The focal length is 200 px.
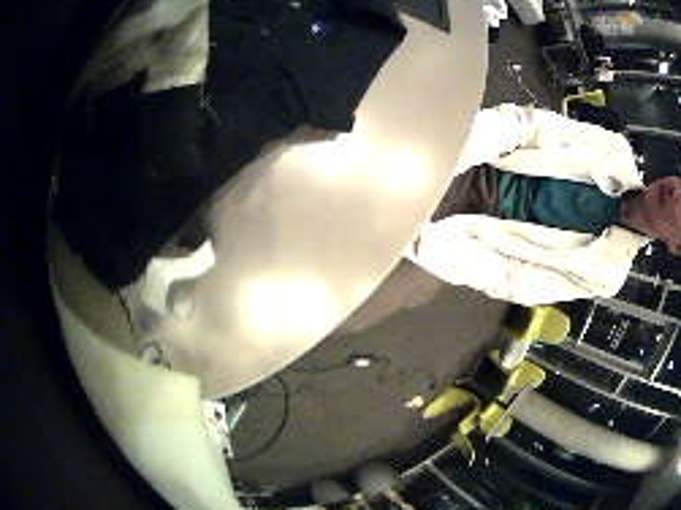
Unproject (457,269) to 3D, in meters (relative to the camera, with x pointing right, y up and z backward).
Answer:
(0.269, -0.043, -0.427)

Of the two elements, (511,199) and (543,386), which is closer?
(511,199)

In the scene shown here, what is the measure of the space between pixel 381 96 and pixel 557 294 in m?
0.582

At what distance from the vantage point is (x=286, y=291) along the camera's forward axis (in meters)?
0.173

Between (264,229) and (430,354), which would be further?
(430,354)

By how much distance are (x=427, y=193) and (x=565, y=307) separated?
15.881 ft

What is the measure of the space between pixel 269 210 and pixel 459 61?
0.265 metres

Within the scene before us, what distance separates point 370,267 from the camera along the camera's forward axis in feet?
0.632

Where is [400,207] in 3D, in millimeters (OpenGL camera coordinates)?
(55, 45, -184)

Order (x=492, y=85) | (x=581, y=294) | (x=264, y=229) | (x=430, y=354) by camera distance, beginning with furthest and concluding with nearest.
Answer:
(x=430, y=354) → (x=492, y=85) → (x=581, y=294) → (x=264, y=229)

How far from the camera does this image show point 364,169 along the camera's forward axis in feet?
0.529

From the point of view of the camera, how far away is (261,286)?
0.165m

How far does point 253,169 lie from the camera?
0.137m

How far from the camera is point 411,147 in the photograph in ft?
0.546

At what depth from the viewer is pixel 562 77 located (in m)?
0.851

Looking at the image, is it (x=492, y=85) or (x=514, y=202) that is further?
(x=492, y=85)

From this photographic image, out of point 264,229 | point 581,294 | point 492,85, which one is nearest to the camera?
point 264,229

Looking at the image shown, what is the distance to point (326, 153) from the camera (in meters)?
0.148

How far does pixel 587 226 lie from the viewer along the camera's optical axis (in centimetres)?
22.6

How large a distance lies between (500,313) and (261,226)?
2619mm

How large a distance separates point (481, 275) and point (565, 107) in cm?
190.1

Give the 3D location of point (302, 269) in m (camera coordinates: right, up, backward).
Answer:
(-0.031, -0.012, -0.172)

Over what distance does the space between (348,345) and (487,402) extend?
226.6 cm
